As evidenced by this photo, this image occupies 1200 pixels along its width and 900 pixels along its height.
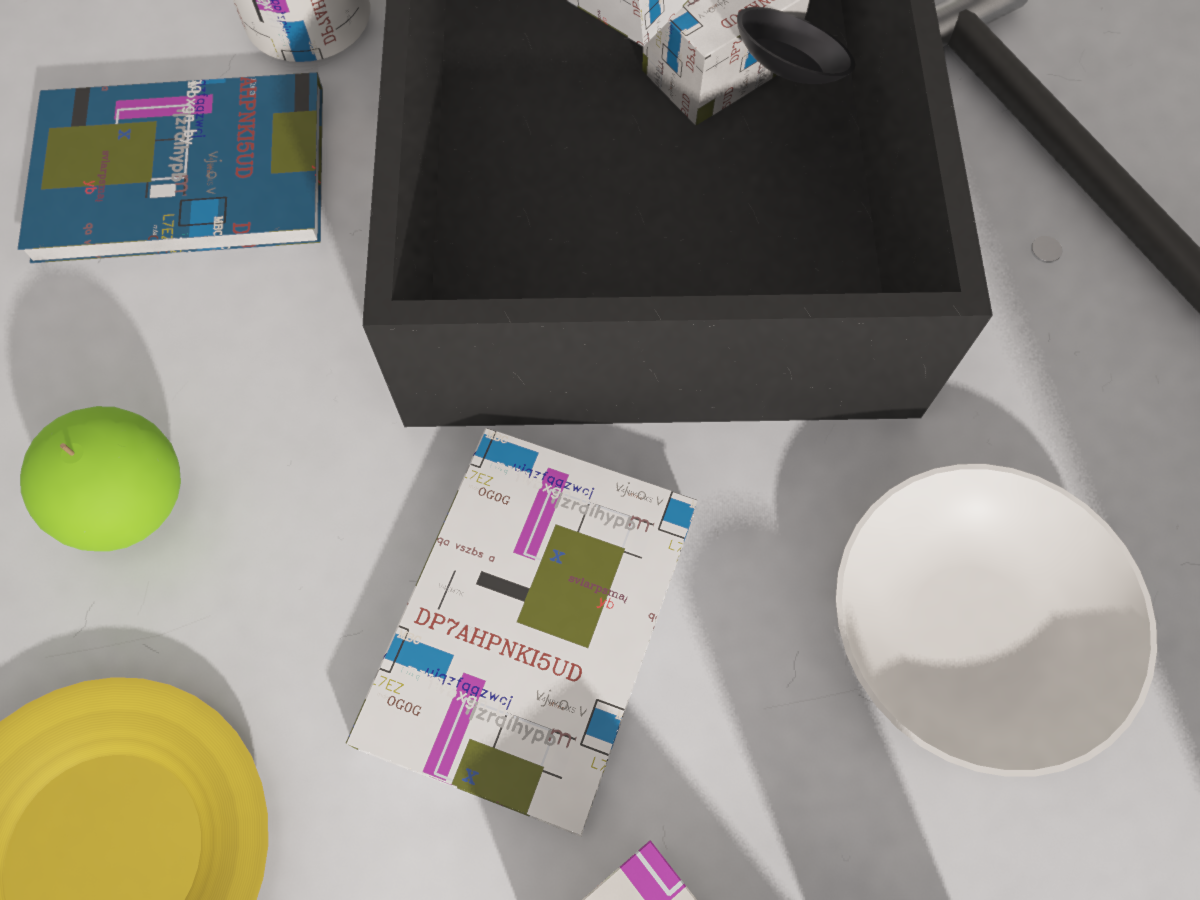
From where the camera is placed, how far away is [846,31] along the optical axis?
72.0 cm

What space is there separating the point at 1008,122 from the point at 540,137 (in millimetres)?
308

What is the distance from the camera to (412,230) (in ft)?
1.876

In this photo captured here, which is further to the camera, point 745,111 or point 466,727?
point 745,111

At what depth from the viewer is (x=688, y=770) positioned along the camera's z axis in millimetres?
540

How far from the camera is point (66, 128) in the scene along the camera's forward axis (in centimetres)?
67.2

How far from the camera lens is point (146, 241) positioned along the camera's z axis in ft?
2.115

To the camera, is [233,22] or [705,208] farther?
[233,22]

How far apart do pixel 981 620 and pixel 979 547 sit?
0.041 metres

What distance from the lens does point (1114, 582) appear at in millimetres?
552

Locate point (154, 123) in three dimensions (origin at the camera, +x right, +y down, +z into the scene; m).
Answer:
(-0.284, -0.208, 0.674)

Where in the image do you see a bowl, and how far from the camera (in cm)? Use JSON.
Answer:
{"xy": [793, 46], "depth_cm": 64.8}

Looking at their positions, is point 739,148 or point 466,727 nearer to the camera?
point 466,727

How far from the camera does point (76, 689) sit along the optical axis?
537 millimetres

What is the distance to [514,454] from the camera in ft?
1.903

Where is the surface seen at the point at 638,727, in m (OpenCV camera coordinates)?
(0.020, 0.144, 0.548)

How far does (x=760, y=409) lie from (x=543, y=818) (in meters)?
0.249

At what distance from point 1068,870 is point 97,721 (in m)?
0.491
